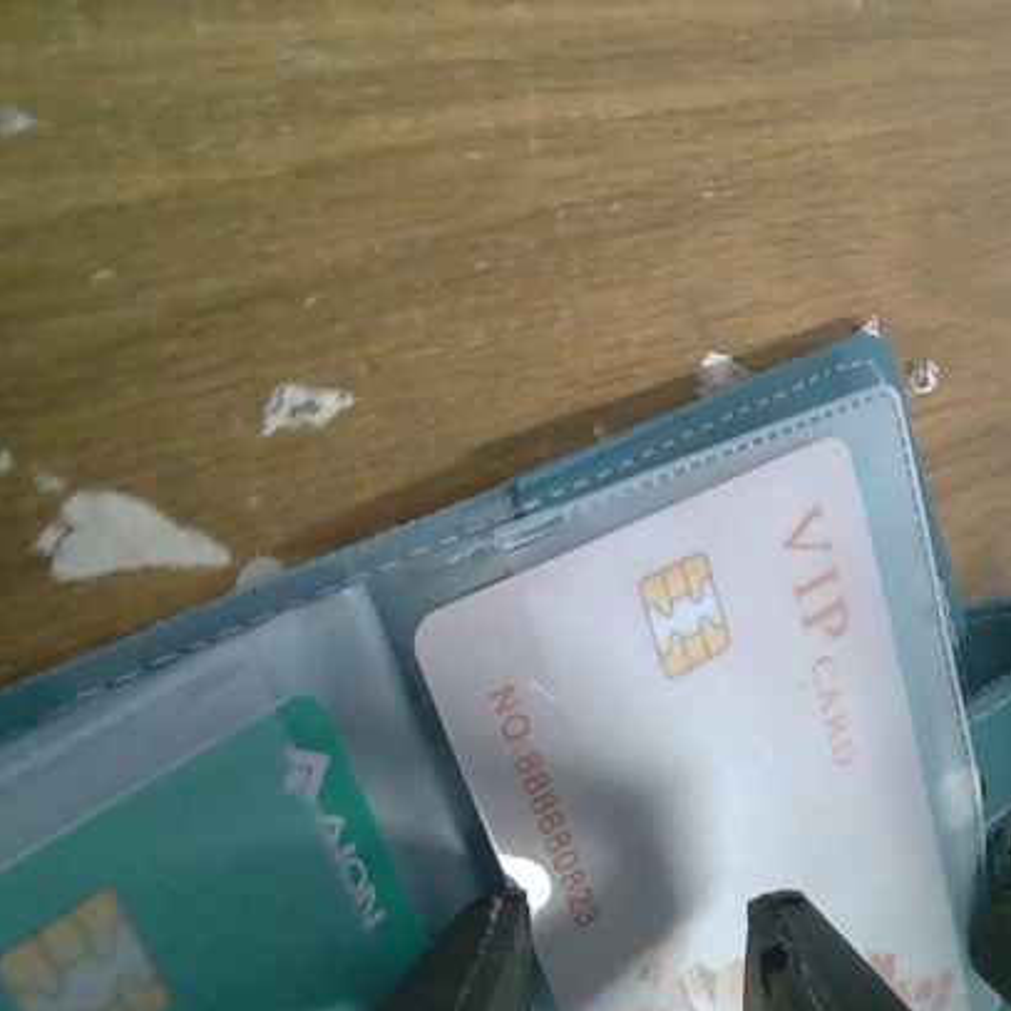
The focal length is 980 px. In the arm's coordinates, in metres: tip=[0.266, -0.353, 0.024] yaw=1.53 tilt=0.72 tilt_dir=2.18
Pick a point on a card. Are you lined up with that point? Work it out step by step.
Card: pixel (674, 706)
Going straight down, the gripper lands at: (614, 943)
Gap right in the picture ≈ 0.007 m
Gap up in the picture ≈ 0.024 m
Picture right, in the arm's axes = (cos(yaw), sin(yaw)) = (cos(1.53), sin(1.53)) = (0.041, 0.999)
Picture up, in the arm's axes = (-sin(yaw), cos(yaw)) = (-0.999, 0.041)
Move = gap right × picture right + gap up × picture up = 0.007 × (0.041, 0.999) + 0.024 × (-0.999, 0.041) = (-0.024, 0.008) m
New position = tip + move = (0.266, -0.353) + (-0.024, 0.008) = (0.242, -0.345) m
Distance to move = √((-0.024)² + 0.008²) = 0.025 m
Lined up (within 0.02 m)? 0.025 ≥ 0.02, so no
